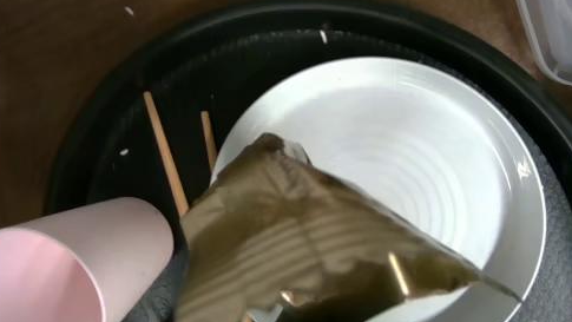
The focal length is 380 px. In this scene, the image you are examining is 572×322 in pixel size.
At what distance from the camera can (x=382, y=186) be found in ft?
0.732

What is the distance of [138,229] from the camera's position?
0.769 ft

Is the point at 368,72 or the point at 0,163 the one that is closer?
the point at 368,72

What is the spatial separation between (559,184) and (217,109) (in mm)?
202

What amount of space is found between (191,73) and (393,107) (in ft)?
0.406

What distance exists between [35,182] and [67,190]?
43 millimetres

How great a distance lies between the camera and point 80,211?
22.2cm

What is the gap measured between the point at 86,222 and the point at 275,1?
153 mm

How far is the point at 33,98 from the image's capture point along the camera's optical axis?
10.99 inches

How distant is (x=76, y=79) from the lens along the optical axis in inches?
10.53

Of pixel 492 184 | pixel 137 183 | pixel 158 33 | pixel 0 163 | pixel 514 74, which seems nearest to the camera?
pixel 514 74

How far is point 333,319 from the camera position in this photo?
71 mm

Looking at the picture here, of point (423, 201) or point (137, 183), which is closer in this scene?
point (423, 201)

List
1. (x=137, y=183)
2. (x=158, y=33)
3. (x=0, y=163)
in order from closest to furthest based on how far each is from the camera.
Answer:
(x=158, y=33)
(x=137, y=183)
(x=0, y=163)

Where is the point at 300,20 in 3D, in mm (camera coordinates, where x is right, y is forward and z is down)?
(8, 211, -77)

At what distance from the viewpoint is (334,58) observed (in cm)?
21.6

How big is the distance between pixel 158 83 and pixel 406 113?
152mm

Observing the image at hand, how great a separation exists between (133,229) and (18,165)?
12.9 cm

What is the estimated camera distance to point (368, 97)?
0.211m

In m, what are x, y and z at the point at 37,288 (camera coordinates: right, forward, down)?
(-0.136, 0.221, 0.070)

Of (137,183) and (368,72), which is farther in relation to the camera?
(137,183)

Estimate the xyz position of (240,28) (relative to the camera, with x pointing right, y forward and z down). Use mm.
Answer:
(-25, 220, -75)

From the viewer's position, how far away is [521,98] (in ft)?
0.601
